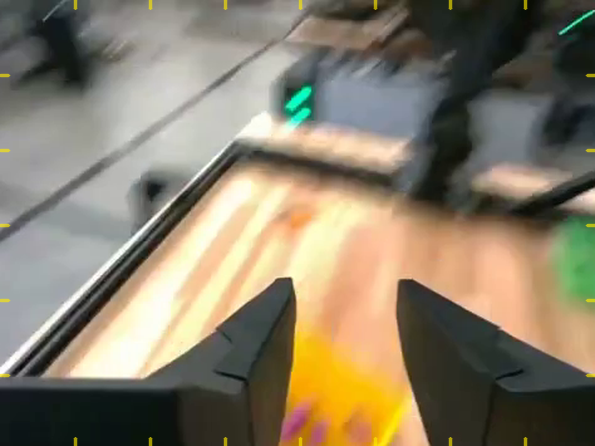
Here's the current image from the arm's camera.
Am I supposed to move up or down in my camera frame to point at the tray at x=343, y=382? down
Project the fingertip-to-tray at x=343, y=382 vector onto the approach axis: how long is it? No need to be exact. 0.22 m
